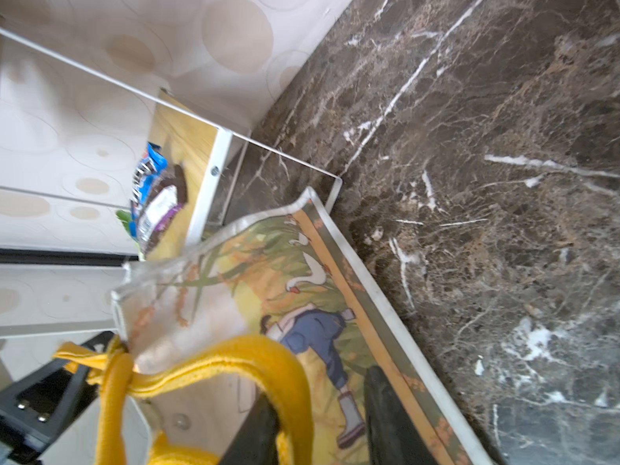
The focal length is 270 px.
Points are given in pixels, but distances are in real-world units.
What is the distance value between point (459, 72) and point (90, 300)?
102.6 cm

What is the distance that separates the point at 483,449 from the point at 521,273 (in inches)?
5.16

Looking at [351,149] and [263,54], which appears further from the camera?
[263,54]

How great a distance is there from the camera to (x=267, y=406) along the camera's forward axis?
0.075 m

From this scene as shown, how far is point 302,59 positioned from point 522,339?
1.528 feet

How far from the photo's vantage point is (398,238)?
0.276 metres

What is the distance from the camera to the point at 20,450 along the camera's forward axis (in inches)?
10.31

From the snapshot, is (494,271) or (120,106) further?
(120,106)

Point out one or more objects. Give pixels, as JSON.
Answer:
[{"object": "knot", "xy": [117, 369]}]

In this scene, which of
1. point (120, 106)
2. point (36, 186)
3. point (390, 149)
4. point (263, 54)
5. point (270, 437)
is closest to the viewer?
point (270, 437)

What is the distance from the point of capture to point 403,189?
0.278 m

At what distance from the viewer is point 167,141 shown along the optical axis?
0.363 m

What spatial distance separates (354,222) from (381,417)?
26.2 centimetres

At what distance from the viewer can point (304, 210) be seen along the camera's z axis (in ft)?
1.064

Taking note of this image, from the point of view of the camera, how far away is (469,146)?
0.233 m

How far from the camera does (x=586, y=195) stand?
17.2 cm

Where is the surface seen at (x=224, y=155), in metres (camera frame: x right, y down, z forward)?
(-0.077, -0.067, 0.250)

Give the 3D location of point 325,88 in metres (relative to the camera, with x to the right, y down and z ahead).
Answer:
(0.025, -0.201, 0.391)
